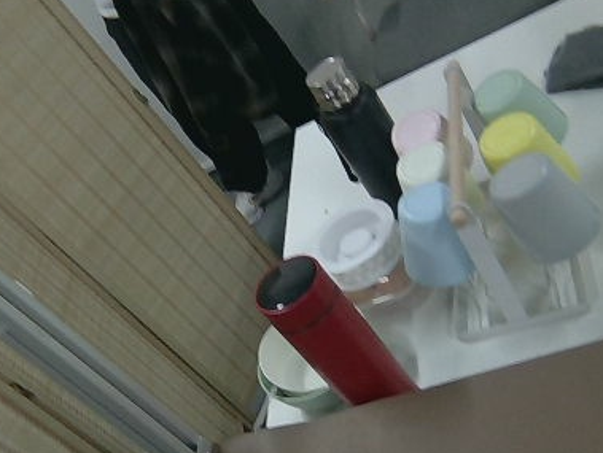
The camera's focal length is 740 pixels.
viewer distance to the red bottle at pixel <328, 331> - 26 inches.
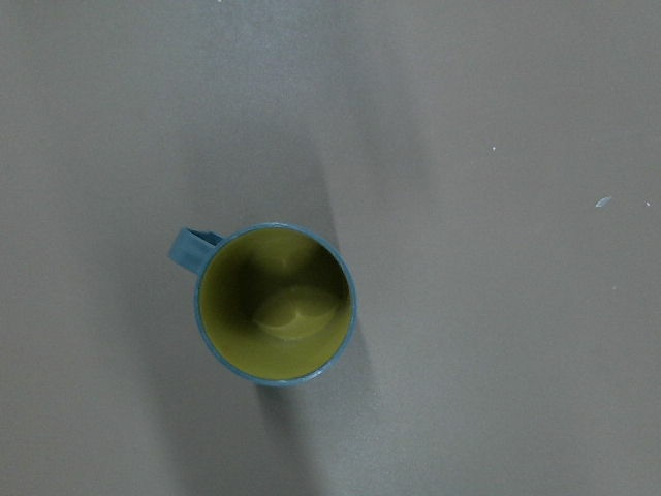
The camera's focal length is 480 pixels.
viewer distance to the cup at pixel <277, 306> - 13 inches.
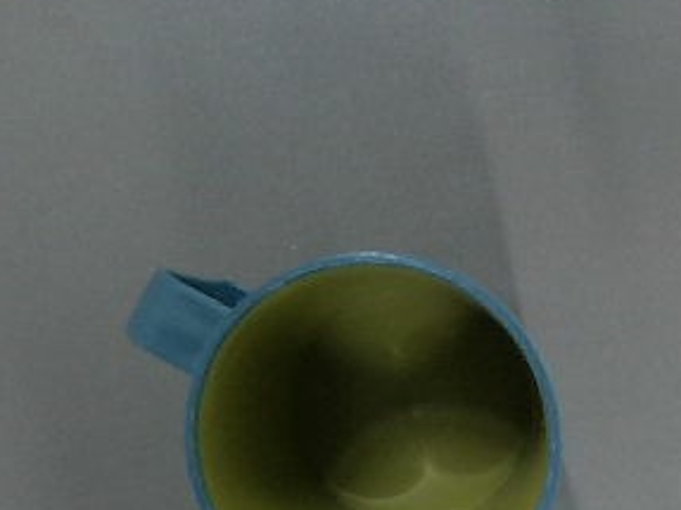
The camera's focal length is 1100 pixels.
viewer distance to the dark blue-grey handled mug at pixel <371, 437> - 13 inches.
